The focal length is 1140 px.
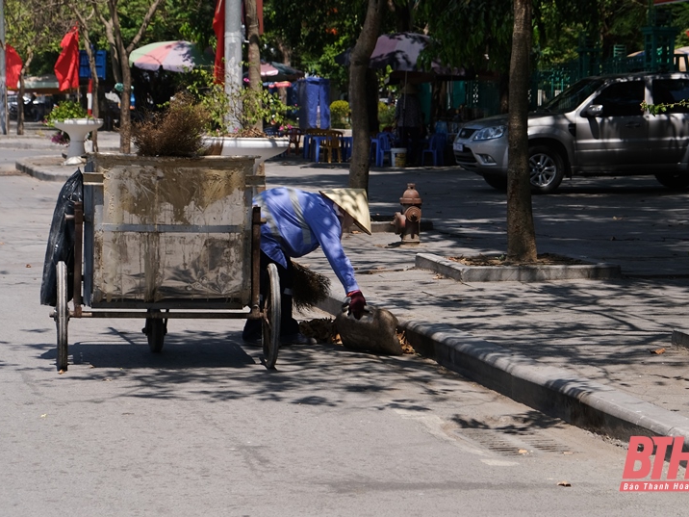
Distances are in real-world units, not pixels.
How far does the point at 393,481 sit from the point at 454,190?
628 inches

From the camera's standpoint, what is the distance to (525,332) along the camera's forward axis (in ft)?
26.6

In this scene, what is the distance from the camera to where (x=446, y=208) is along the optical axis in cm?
1752

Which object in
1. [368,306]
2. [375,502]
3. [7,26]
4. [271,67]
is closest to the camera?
[375,502]

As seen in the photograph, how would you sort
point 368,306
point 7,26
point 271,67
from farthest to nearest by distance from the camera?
1. point 7,26
2. point 271,67
3. point 368,306

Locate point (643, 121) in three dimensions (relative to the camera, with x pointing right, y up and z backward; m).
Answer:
(5.02, 2.30, -19.08)

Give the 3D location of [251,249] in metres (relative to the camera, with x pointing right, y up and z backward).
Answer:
(-0.59, 0.05, -7.18)

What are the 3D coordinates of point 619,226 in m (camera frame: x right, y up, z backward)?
(3.62, 0.42, -14.96)

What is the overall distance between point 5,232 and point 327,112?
22.8 meters

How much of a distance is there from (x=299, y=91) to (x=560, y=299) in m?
27.0

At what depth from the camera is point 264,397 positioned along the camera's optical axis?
21.7 feet

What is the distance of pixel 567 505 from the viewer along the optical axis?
468 cm

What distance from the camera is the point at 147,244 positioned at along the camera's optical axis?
278 inches

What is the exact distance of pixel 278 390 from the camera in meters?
6.80

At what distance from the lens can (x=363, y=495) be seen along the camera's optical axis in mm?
4777

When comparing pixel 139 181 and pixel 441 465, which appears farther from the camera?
pixel 139 181

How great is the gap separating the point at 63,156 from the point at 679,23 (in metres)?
15.5

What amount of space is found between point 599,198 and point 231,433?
46.7 feet

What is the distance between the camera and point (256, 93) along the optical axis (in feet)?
46.3

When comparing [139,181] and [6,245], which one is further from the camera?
[6,245]

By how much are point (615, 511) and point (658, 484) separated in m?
0.47

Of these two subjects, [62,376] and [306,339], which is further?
[306,339]

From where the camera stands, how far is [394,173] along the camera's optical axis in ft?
80.9
